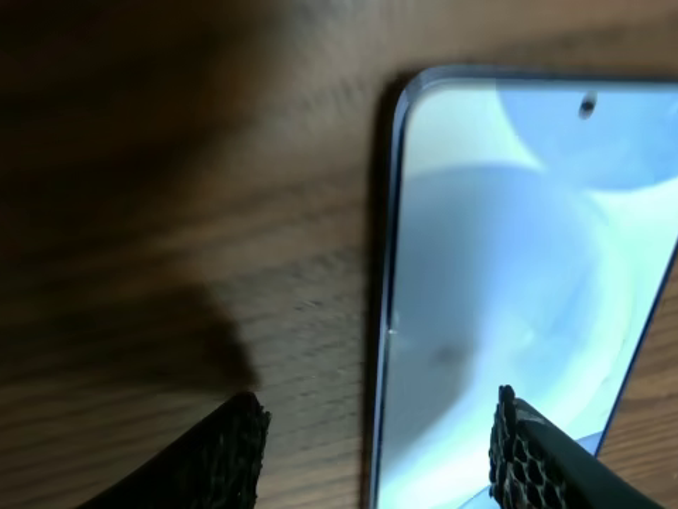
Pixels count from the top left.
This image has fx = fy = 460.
[request] In three-dimensional space, how far apart are the surface at x=372, y=413 and the surface at x=223, y=98?
[a] 8.1 cm
[b] 13.7 cm
[reply] [a]
[request] I'd like to know the distance between the surface at x=565, y=393 and the surface at x=235, y=195.
[a] 20.4 cm
[b] 14.3 cm
[c] 10.0 cm
[d] 7.0 cm
[reply] [c]
[request] What is the distance between the surface at x=150, y=238 and the surface at x=13, y=440, measured point to point?
[a] 5.2 cm
[b] 8.6 cm
[c] 14.4 cm
[d] 24.0 cm
[reply] [a]
[request] If you measured from the camera, would the surface at x=565, y=393 or the surface at x=150, y=238 be closer?
[a] the surface at x=565, y=393
[b] the surface at x=150, y=238
[reply] [b]
[request] What's the distance to the surface at x=448, y=224 from the camera position?
[a] 8.6 cm
[b] 4.8 cm
[reply] [a]
